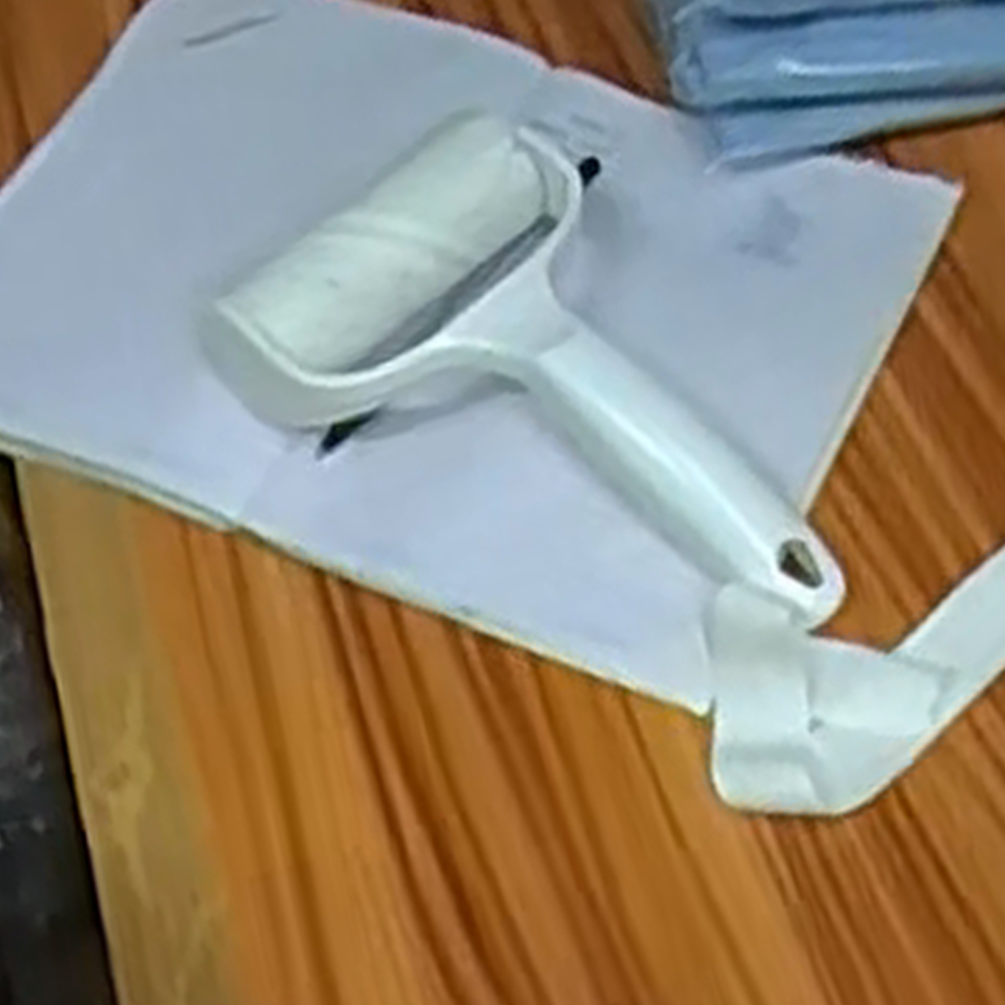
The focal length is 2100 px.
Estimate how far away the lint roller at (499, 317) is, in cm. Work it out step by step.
Edges: (448, 125), (820, 627)
Physical span ~ 17.5 cm
Span in the image = sqrt((820 - 448)**2 + (627 - 125)**2) = 625 px
Distance = focal length * physical span / span in the image = 2100 * 17.5 / 625 = 58.8 cm
